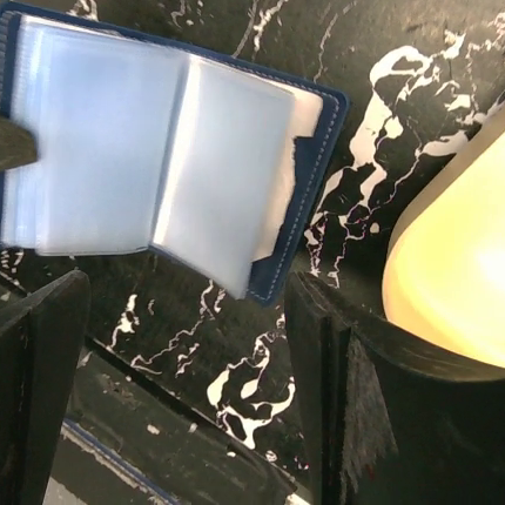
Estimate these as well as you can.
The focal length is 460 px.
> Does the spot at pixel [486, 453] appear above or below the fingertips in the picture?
Below
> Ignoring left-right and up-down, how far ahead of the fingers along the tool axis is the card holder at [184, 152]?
Roughly 7.7 centimetres
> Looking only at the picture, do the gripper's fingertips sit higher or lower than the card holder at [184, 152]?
Lower
